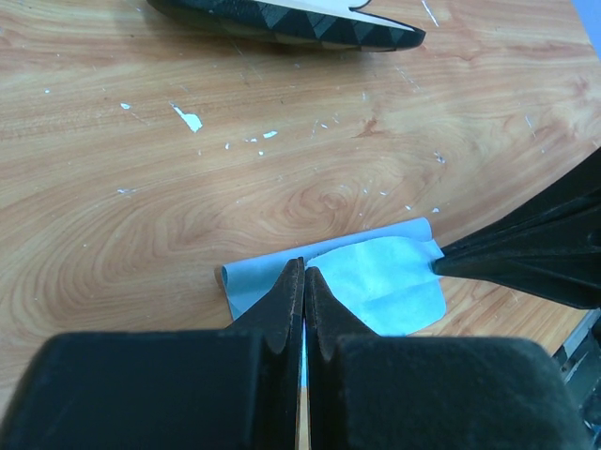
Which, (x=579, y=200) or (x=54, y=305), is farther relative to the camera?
(x=579, y=200)

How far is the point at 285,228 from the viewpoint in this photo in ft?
0.612

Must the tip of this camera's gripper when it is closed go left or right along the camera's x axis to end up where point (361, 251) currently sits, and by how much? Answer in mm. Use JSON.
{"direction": "right", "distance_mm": 30}

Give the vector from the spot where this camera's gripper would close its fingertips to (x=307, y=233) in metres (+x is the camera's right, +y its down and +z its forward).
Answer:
(0.001, -0.016, 0.043)

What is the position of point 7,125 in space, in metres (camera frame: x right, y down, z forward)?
(-0.113, -0.039, 0.137)

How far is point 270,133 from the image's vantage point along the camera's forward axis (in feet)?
0.646

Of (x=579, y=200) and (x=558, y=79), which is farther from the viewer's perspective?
(x=558, y=79)

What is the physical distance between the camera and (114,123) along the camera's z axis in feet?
0.514

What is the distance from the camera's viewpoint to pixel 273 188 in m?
0.189

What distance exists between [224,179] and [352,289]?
85mm

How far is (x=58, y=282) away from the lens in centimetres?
13.2

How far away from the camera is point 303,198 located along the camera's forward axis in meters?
0.197

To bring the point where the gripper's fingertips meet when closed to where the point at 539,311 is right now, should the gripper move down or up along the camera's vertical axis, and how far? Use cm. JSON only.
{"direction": "down", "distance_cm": 4.6}

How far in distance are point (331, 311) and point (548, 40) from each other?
1.702 ft

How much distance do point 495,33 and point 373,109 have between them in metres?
0.230

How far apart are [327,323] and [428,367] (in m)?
0.055

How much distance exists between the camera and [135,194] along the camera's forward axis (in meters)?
0.154

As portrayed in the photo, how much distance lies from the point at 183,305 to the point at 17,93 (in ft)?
0.345

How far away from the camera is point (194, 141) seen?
17.4cm

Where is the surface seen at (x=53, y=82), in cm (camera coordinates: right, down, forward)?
(-10.4, -6.0, 14.9)

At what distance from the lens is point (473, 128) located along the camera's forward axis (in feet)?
0.990

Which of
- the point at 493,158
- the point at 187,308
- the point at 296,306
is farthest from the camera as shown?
the point at 493,158

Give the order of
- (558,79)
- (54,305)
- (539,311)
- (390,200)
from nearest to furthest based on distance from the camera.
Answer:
(54,305)
(390,200)
(539,311)
(558,79)

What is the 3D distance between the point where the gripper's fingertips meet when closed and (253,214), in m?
0.047

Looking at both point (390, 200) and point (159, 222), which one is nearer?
point (159, 222)

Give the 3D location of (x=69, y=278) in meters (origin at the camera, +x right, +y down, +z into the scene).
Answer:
(-0.088, 0.019, 0.134)

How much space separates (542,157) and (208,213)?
33.5 centimetres
